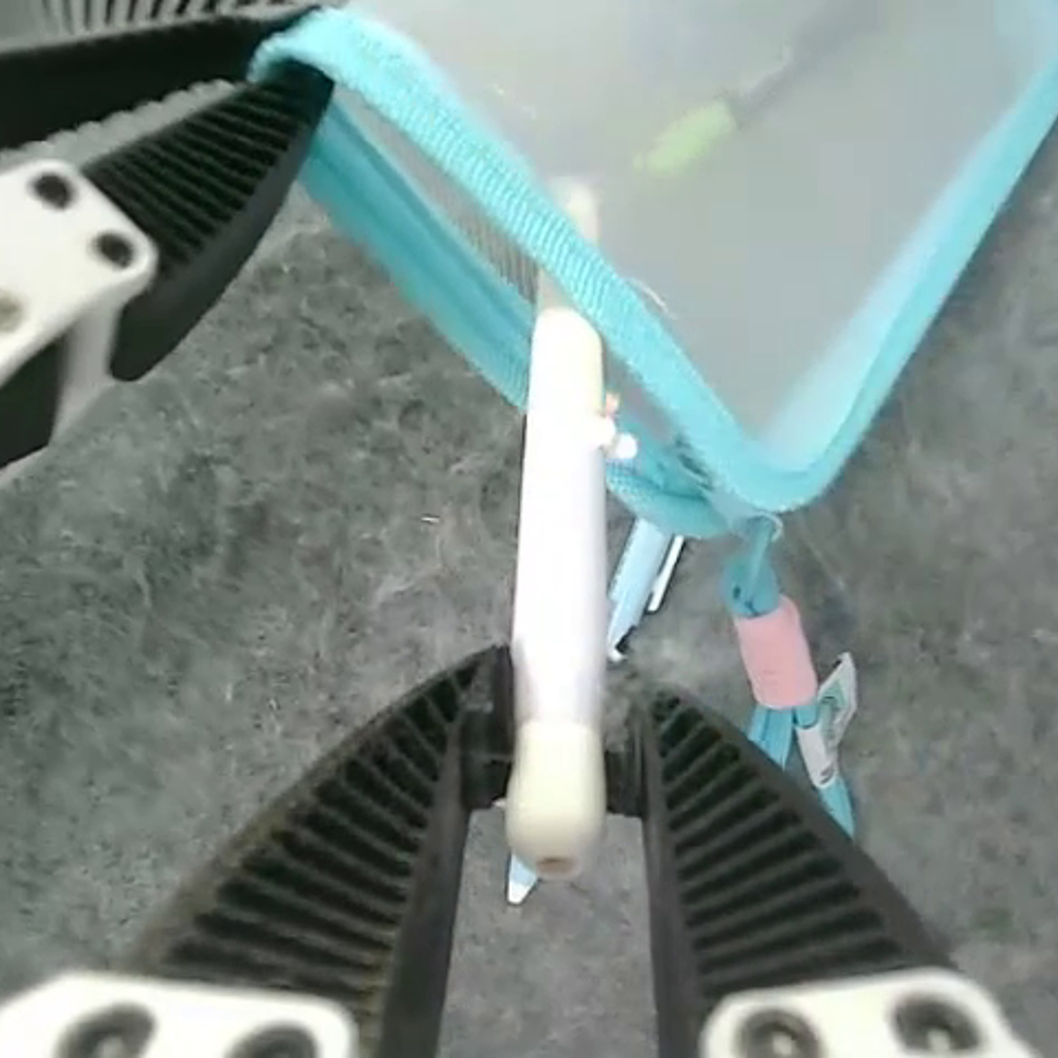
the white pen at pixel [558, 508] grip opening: 1.3 centimeters
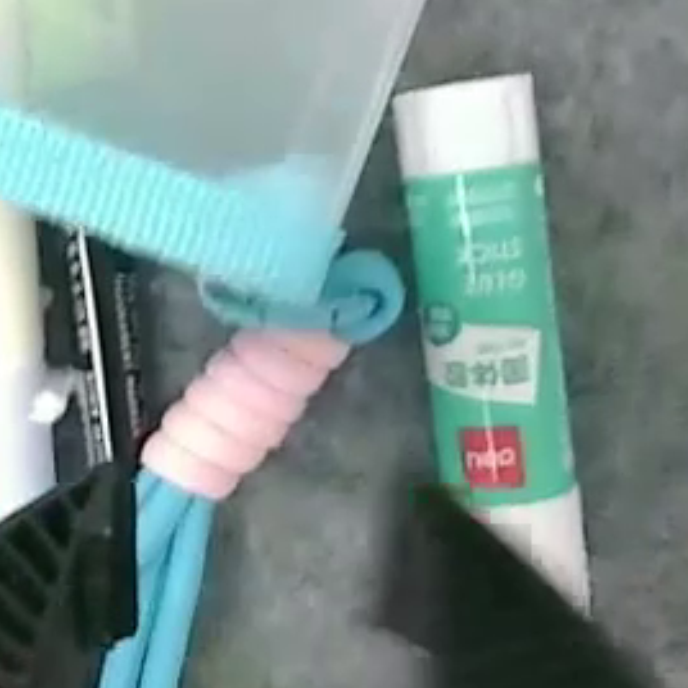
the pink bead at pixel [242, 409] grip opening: 1.6 centimeters
